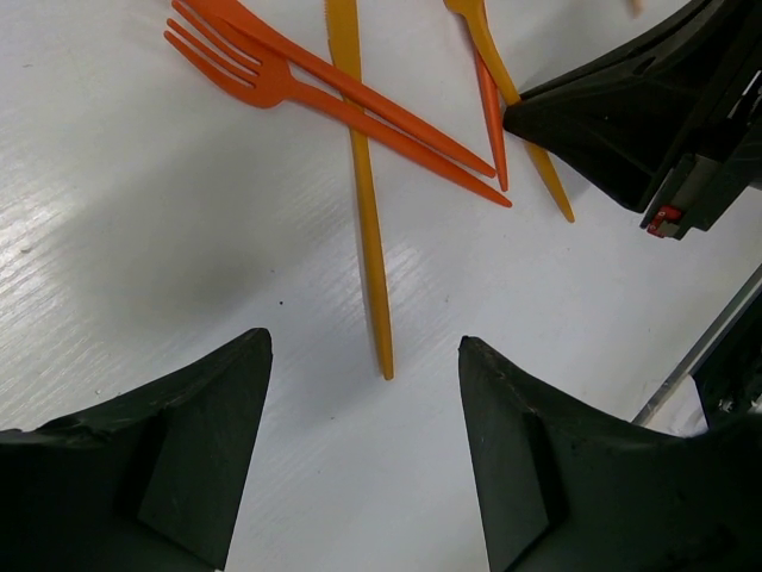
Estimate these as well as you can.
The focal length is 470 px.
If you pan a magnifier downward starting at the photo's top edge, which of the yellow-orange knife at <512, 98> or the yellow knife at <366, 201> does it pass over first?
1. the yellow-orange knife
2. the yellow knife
1

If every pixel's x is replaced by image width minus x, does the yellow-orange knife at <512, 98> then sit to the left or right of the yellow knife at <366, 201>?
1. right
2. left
2

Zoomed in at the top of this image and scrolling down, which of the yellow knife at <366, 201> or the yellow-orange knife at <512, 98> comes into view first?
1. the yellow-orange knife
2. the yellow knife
1

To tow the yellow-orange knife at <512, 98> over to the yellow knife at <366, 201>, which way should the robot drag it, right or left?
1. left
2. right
1

